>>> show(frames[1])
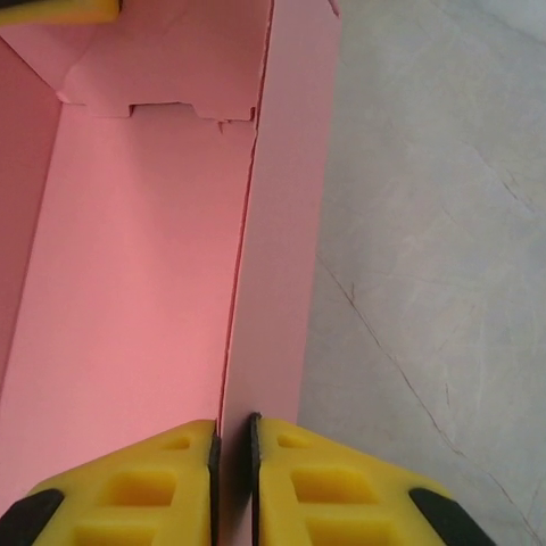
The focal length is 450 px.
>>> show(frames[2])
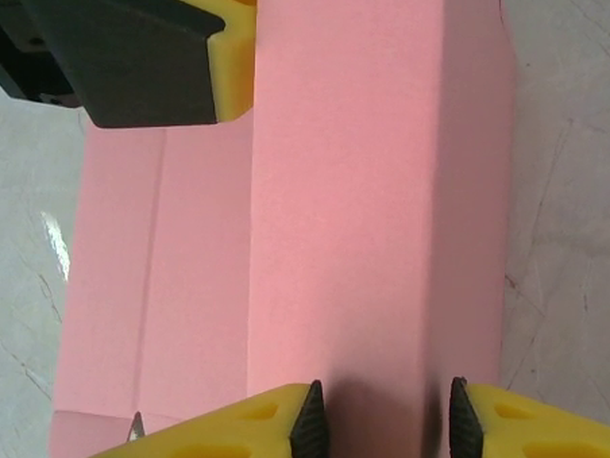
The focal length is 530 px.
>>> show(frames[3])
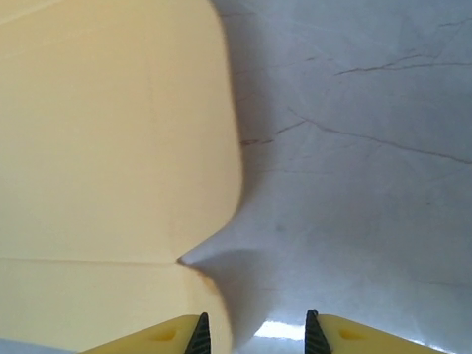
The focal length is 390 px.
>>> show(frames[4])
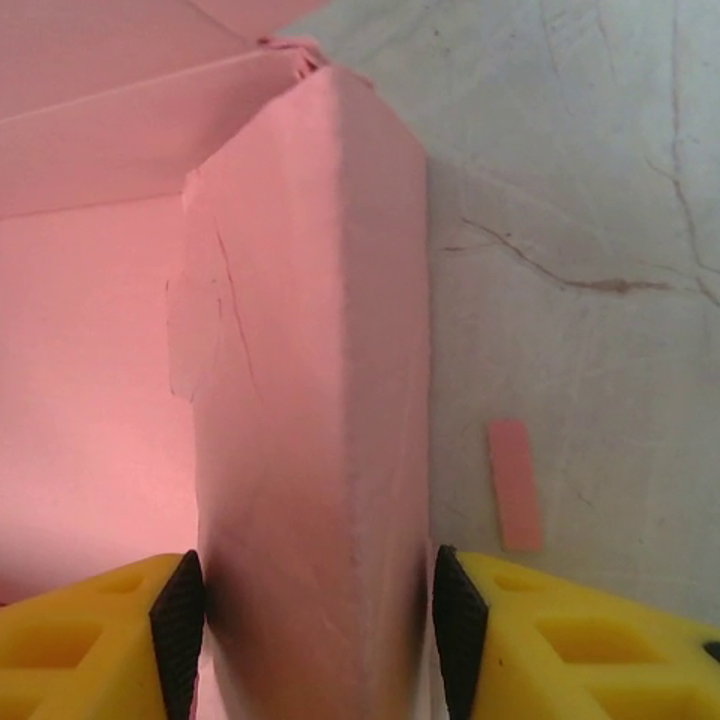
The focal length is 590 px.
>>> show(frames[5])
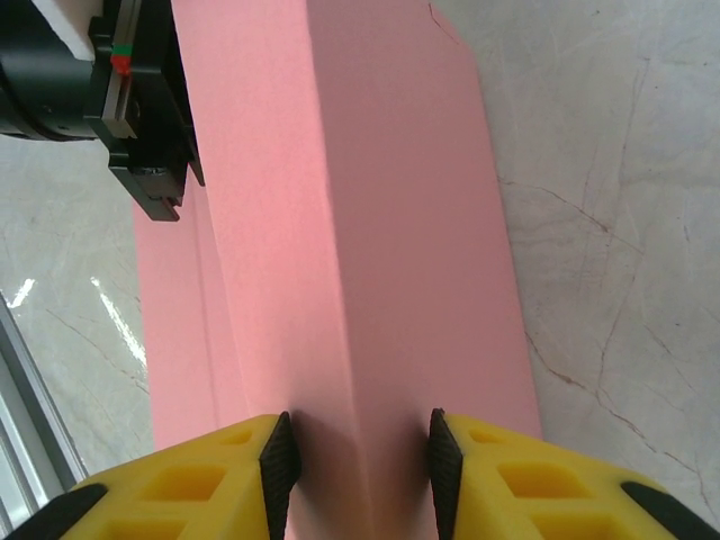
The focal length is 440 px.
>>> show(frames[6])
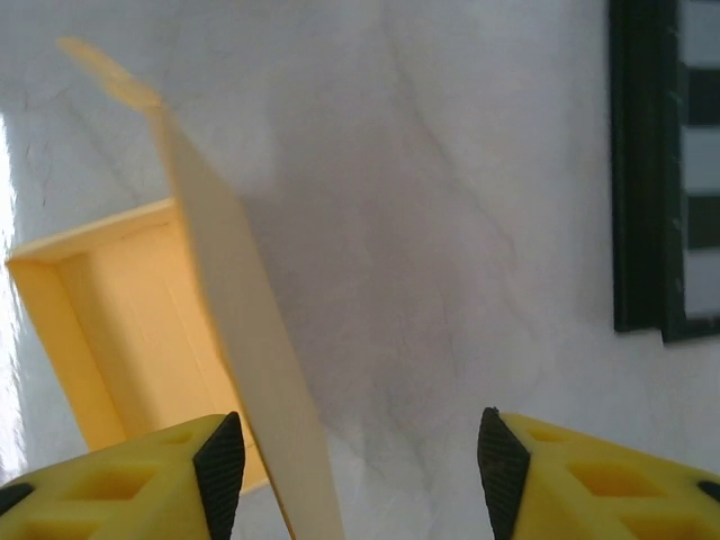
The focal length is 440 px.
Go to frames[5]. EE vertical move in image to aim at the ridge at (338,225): up
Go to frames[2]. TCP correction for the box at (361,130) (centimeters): left 0, up 4
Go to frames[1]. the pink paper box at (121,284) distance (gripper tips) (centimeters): 7
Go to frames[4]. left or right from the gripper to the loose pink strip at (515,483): right
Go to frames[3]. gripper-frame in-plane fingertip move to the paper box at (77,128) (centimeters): left 7, up 3
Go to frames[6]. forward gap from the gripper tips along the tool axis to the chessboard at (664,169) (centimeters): 21
